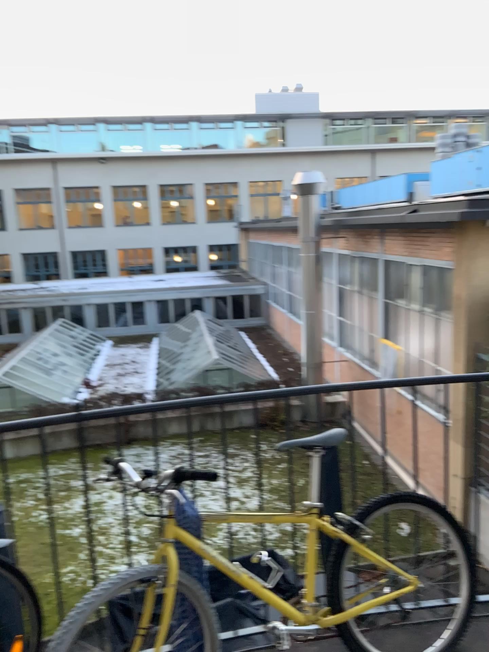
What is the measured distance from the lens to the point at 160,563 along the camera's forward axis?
1763mm

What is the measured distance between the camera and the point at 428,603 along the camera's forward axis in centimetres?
214

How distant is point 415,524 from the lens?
2.14 metres

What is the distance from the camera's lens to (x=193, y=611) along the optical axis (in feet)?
6.21

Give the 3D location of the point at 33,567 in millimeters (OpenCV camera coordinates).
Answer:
(-732, 867, 1896)

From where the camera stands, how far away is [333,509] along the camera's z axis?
2.04 meters

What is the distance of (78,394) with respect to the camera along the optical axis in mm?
1937

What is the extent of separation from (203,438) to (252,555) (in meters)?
0.44

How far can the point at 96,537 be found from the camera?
1967 mm

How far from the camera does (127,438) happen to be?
1.94 m

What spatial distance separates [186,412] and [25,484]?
60cm

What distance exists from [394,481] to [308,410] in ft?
1.48

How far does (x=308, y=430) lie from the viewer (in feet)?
6.89

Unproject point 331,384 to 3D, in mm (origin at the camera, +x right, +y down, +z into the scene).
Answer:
(339, 254, 2105)

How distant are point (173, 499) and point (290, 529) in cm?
47

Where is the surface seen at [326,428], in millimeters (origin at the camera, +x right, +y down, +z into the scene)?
(320, 423, 2113)

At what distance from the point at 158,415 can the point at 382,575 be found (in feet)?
3.30
